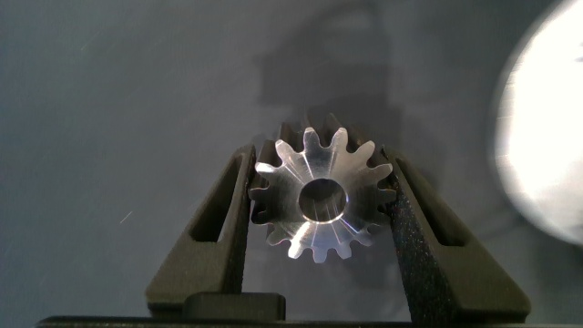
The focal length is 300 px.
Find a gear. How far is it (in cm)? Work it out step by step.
Location: (322, 197)
Opposite edges: (250, 194), (394, 194)
Size in the image = 394 - 250 = 144 px
Real size ≈ 4.9 cm
Depth = focal length · real size / size in the image = 300 · 4.9 / 144 = 10.2 cm
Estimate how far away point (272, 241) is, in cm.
10.5
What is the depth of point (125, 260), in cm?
17.9
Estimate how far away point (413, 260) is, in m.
0.087
